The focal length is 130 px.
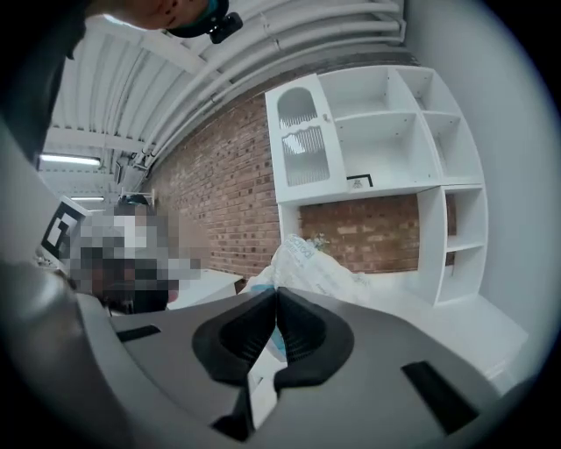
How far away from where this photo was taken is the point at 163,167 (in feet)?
5.890

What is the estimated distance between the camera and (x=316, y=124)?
0.475m

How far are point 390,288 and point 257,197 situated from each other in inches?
40.95

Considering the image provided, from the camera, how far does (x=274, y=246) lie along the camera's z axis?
95.1cm

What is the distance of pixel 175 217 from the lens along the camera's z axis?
157.4cm

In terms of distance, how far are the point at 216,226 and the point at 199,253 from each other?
0.457 metres

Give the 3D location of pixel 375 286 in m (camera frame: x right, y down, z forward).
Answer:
(0.530, 0.357, 0.594)

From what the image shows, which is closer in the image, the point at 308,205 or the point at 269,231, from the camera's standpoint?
the point at 308,205

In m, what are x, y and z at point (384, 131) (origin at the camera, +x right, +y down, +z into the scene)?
(0.516, -0.446, 0.473)

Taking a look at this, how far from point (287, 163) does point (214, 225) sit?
988 millimetres

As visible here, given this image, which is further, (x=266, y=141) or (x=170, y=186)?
(x=170, y=186)

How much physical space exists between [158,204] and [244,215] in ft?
6.979

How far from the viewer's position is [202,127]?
1.283m

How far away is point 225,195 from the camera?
113.0cm

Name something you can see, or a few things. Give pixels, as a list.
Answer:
- bag (308, 261)

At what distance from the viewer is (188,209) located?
1.409 meters

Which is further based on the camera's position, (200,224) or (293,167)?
(200,224)

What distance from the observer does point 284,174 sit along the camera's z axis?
1.810ft
